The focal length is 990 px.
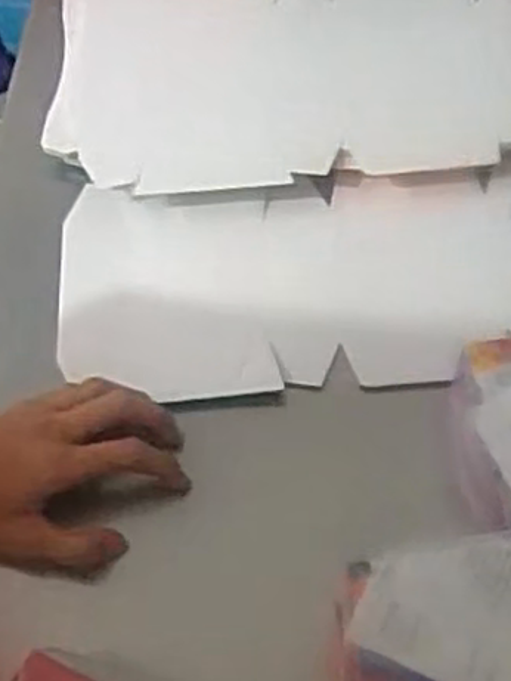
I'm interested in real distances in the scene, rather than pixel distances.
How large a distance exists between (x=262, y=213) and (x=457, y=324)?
15.7 cm

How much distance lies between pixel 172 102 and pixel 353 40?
0.145 metres

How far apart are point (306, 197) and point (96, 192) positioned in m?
0.145

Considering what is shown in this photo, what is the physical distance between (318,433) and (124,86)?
1.015ft

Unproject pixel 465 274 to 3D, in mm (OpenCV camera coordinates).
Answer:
(142, -45, 664)

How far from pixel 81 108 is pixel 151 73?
5.9 centimetres

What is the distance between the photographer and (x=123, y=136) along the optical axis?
728 mm

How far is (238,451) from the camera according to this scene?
2.075 ft

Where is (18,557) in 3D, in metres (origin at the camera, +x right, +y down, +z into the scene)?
(-0.136, 0.125, 0.578)

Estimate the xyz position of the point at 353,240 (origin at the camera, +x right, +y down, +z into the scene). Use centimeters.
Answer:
(6.8, -6.9, 68.5)

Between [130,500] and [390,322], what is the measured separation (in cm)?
20.3

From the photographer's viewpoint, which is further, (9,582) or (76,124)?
(76,124)

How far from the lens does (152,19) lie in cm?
79.1

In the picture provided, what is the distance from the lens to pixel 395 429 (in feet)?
2.045

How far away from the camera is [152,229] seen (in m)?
0.699

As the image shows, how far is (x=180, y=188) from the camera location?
702 mm

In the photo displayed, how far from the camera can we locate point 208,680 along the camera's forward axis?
581 millimetres

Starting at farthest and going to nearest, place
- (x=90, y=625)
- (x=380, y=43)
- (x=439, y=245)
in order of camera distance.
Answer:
1. (x=380, y=43)
2. (x=439, y=245)
3. (x=90, y=625)

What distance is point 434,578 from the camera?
450mm

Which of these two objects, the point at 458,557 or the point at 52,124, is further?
the point at 52,124

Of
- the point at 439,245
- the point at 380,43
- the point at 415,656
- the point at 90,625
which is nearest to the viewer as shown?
the point at 415,656

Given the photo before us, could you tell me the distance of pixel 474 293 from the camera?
2.145 feet

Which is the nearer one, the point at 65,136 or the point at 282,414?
the point at 282,414
